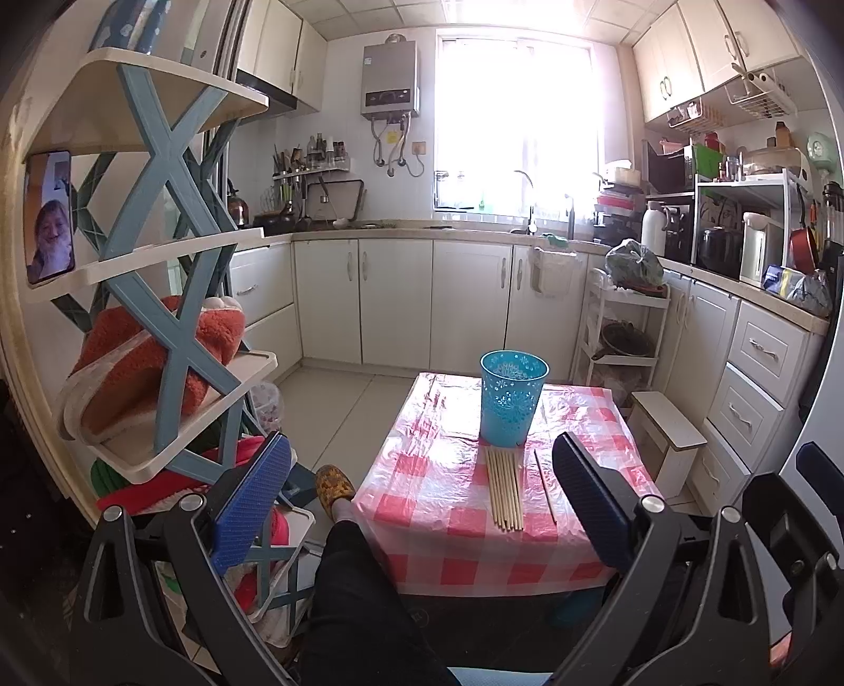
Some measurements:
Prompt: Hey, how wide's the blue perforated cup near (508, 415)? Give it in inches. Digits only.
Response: 4.2

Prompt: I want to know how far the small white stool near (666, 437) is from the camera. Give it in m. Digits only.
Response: 0.823

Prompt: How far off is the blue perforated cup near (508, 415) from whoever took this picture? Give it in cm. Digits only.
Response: 57.0

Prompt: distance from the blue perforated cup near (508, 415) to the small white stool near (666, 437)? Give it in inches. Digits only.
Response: 29.0

